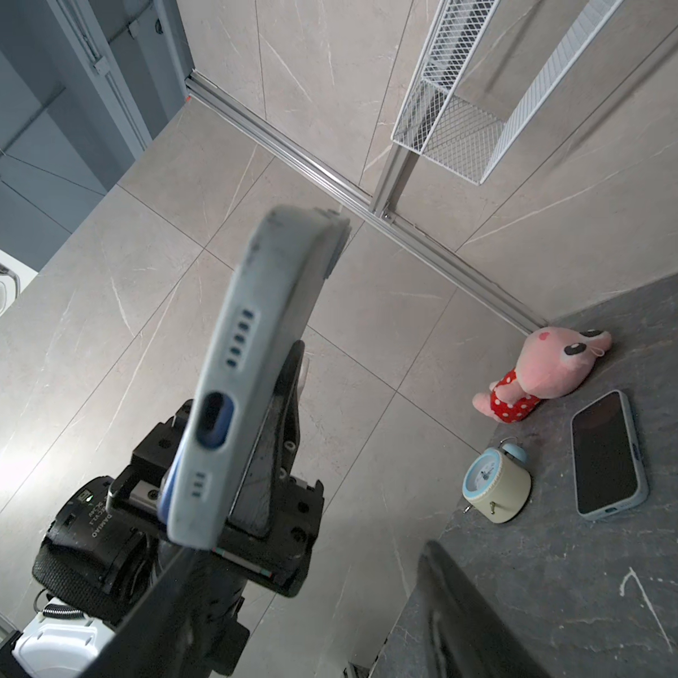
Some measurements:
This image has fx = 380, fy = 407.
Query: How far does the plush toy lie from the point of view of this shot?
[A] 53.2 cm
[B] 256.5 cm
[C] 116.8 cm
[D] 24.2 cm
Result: A
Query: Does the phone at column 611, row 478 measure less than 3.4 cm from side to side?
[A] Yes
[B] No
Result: B
